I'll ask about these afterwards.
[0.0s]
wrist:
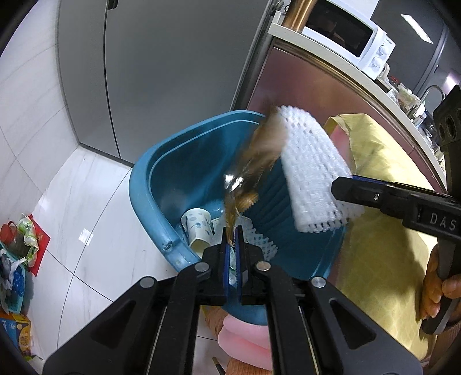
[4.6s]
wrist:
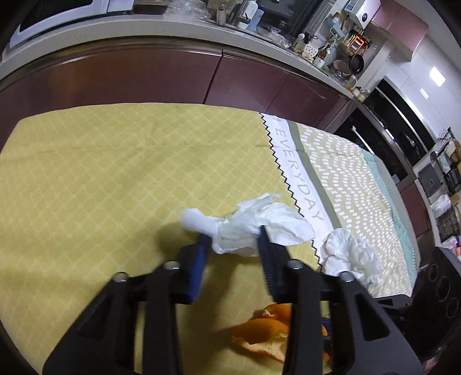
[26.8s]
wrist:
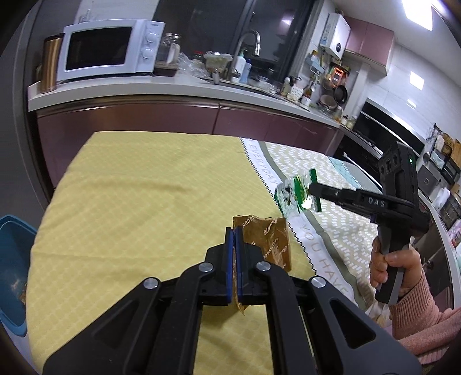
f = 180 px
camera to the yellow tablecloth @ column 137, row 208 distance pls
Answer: Depth: 0.199 m.
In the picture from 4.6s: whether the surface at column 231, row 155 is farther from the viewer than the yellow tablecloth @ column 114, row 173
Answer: yes
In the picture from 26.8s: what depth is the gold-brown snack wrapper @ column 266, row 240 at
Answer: Roughly 0.143 m.
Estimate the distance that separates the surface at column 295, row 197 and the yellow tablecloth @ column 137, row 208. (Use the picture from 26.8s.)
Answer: Somewhere around 0.197 m.
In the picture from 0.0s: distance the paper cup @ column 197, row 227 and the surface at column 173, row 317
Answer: Approximately 0.200 m.
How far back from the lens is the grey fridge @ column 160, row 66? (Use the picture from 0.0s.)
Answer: Depth: 0.395 m.
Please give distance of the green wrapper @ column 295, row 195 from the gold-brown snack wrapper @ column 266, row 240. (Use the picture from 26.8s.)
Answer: I get 0.090 m.
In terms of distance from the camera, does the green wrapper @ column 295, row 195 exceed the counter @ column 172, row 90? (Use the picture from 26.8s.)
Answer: no
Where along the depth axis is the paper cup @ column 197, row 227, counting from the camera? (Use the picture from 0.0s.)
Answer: Looks like 0.242 m.
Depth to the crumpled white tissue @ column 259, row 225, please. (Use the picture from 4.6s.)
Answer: It's 0.116 m away.
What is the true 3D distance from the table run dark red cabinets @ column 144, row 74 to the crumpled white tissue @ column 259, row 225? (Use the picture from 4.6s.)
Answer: Approximately 0.423 m.
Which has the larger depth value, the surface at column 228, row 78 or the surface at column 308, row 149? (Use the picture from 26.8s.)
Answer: It would be the surface at column 308, row 149.
